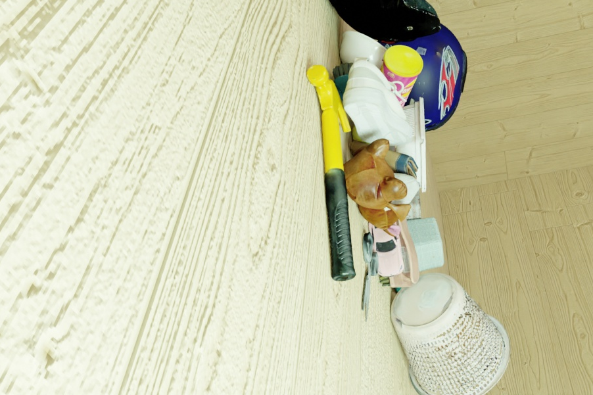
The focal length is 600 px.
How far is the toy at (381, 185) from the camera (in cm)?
102.5
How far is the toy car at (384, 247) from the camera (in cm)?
111.2
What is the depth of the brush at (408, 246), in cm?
115.2
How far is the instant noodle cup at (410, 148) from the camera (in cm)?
123.2
